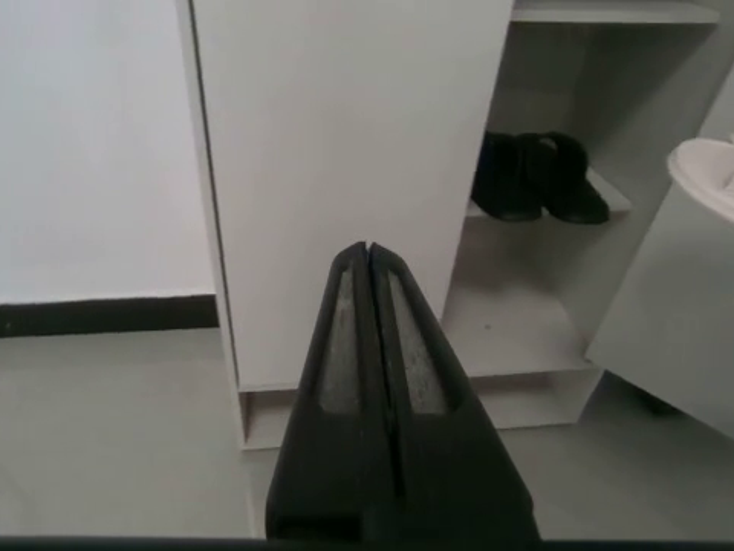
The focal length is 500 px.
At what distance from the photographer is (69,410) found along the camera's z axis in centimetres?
70.6

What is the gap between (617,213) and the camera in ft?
2.10

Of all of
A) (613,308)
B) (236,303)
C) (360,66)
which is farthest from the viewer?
(613,308)

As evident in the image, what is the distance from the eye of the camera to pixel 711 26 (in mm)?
498

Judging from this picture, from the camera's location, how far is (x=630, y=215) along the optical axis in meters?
0.62

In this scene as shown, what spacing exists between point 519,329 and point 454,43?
1.485ft

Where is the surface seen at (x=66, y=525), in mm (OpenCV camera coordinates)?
(-374, 312, 588)

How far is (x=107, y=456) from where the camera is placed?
664mm

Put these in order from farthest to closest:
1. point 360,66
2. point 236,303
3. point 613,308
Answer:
point 613,308, point 236,303, point 360,66

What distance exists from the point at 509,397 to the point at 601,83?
455 millimetres

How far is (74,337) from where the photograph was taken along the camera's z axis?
0.80 m

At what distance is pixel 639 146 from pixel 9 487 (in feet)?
2.93

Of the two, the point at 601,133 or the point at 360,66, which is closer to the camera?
the point at 360,66

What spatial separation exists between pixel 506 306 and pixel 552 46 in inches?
14.16

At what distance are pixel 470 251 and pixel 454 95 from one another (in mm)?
449

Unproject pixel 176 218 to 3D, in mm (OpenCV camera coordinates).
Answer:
(-282, -85, 720)

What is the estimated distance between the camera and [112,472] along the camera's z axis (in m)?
0.65

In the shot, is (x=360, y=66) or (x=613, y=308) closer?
(x=360, y=66)

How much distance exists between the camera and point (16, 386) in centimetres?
72.4

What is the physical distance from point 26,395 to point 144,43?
1.776 ft

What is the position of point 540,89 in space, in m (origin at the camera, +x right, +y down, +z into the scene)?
(0.240, -0.259, 0.717)

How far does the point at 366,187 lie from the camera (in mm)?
446

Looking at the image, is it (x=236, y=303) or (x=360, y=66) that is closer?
(x=360, y=66)
